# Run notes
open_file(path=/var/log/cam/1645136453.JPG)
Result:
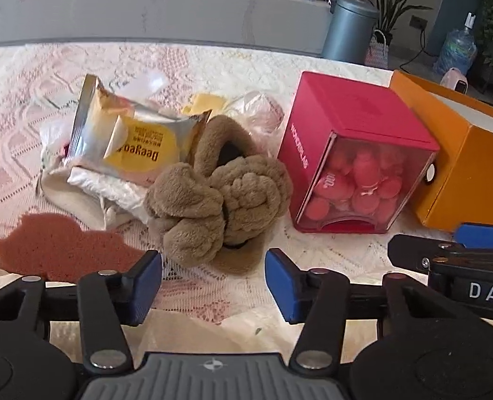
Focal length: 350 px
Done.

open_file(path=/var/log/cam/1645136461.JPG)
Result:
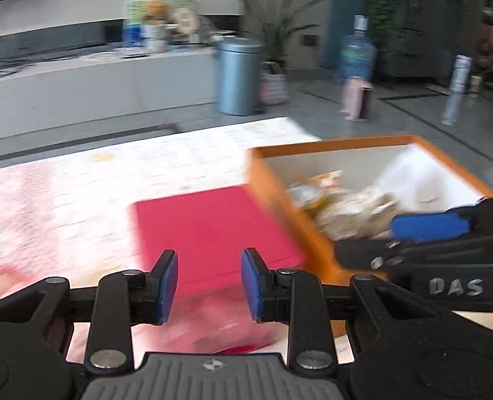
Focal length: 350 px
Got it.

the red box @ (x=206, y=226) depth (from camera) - 11.1 inches
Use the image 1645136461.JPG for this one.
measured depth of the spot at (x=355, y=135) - 69.8 inches
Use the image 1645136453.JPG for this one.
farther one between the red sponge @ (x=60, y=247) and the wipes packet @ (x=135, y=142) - the wipes packet
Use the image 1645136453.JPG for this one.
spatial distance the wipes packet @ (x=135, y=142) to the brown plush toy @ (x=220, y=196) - 3.4 inches
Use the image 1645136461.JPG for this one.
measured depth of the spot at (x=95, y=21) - 61.3 inches
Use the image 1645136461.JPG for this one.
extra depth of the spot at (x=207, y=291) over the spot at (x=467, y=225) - 2.0 inches
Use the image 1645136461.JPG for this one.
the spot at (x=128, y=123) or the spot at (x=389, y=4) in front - the spot at (x=128, y=123)
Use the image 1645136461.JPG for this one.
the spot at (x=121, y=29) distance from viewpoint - 66.5 inches
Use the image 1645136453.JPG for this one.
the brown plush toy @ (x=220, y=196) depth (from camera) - 10.2 inches
